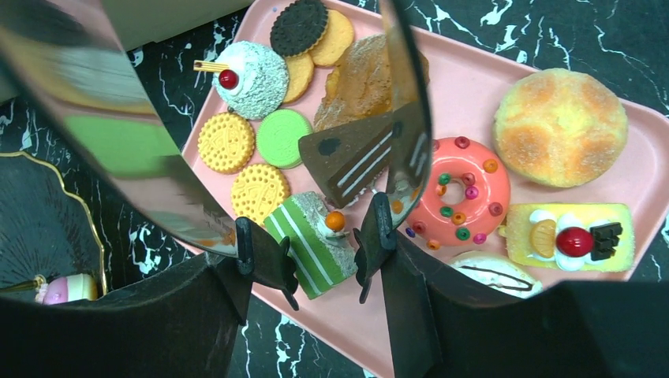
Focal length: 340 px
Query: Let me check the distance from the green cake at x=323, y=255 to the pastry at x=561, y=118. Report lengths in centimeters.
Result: A straight line from the green cake at x=323, y=255 to the pastry at x=561, y=118 would be 14.9cm long.
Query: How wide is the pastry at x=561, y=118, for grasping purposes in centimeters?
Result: Measured across, the pastry at x=561, y=118 comes to 6.5cm.
